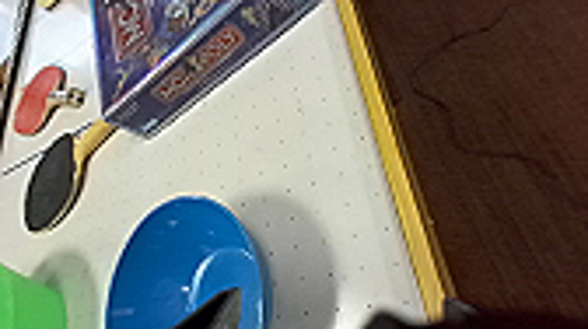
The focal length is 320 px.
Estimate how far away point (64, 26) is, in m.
0.604
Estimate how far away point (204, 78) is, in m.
0.337
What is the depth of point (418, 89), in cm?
101.7
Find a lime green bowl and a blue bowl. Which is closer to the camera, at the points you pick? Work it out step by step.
Lime green bowl: at (33, 302), depth ≈ 32.9 cm
Blue bowl: at (190, 257), depth ≈ 27.9 cm
Comparison: 27.9 < 32.9
Closer to the camera: blue bowl
